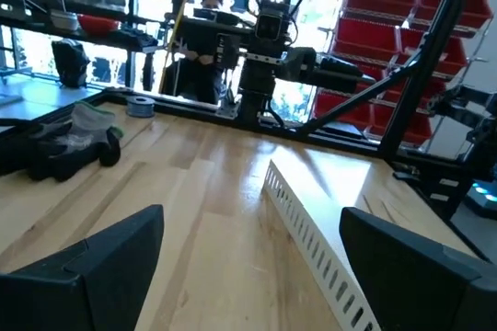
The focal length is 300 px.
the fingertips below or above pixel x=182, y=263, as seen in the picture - Above.
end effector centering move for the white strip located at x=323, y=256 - 9.4 cm right, 14.4 cm down.
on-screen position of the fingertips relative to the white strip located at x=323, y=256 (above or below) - Above.
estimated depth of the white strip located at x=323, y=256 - 32.2 cm.
